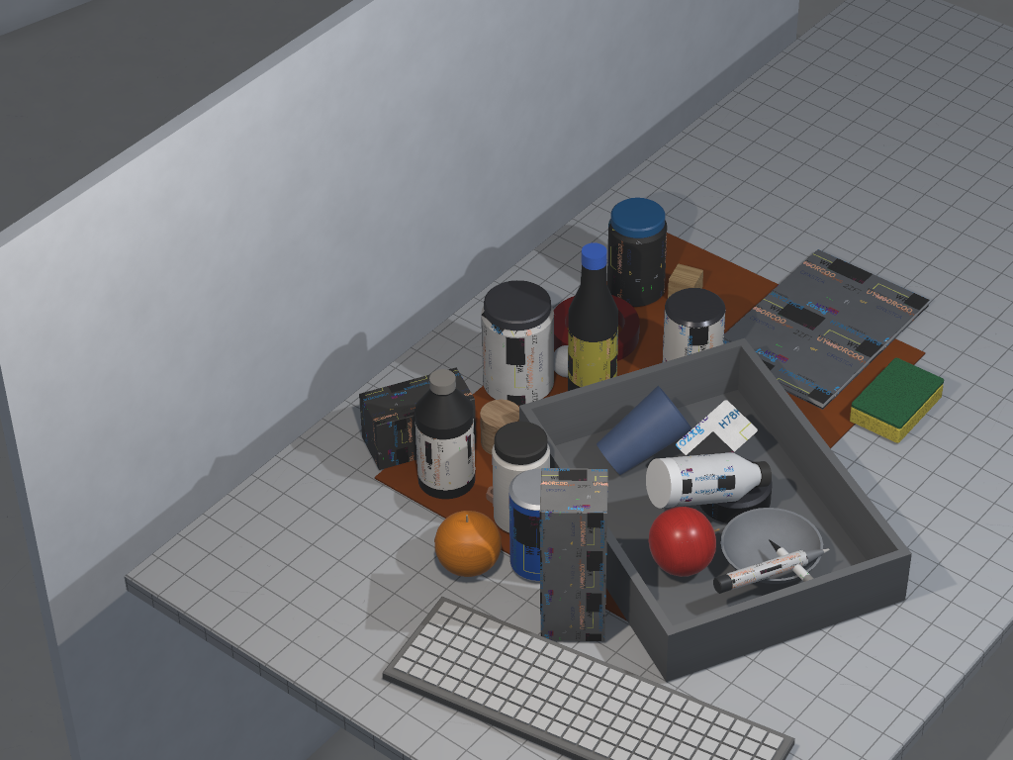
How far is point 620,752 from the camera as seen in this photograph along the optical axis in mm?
2546

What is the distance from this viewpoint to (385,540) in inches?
110.52

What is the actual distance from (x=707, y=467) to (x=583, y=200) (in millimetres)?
907

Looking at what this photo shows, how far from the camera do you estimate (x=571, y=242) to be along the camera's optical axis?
3.216 m

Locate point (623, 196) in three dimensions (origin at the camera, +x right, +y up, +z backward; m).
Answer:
(0.160, 0.250, -3.290)

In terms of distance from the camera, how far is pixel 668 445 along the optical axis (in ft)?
9.554

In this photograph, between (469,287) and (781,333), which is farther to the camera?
(469,287)

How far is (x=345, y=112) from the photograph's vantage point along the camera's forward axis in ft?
9.792

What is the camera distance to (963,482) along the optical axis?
2.867 metres

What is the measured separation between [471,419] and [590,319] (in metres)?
0.195

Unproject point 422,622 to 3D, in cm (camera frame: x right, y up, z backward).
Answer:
(-9.3, -27.1, -269.1)

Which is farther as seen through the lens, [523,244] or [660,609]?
[523,244]

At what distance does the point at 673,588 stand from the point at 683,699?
174 mm

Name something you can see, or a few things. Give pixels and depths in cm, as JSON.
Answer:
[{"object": "jar", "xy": [517, 341], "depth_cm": 289.8}, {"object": "card", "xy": [717, 432], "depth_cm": 284.3}]

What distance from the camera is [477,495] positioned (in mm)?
2857

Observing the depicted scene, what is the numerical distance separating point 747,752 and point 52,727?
1455mm

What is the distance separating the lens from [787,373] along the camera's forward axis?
2.996m

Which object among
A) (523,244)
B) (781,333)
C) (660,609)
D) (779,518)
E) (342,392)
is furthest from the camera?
(523,244)
